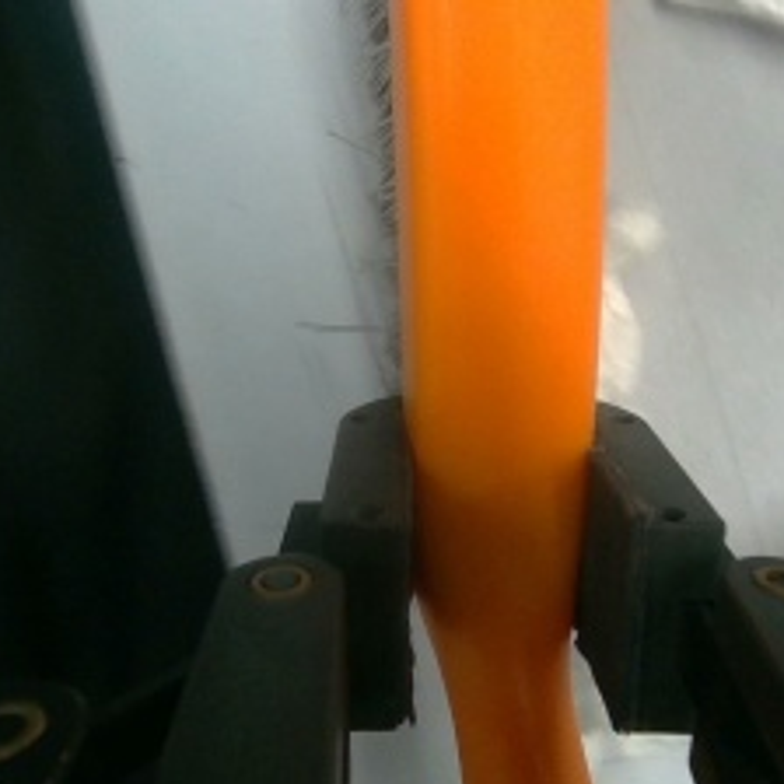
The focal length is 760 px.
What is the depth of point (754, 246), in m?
0.153
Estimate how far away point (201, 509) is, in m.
0.173
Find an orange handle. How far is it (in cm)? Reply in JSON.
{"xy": [498, 61], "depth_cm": 7.8}
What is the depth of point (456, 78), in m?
0.079
